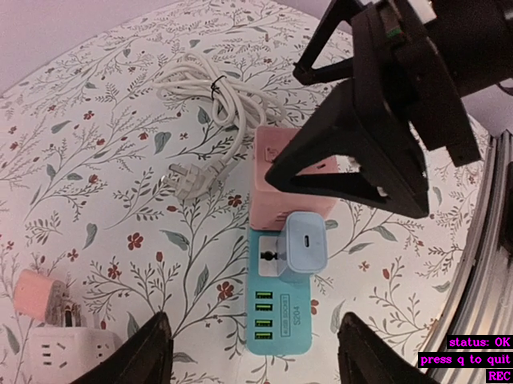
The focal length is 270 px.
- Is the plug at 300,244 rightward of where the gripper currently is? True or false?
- true
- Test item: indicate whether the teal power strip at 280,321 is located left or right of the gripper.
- That's right.
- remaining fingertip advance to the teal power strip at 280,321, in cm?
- Something like 6.5 cm.
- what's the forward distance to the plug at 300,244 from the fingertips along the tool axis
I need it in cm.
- I'd say 7.8 cm.
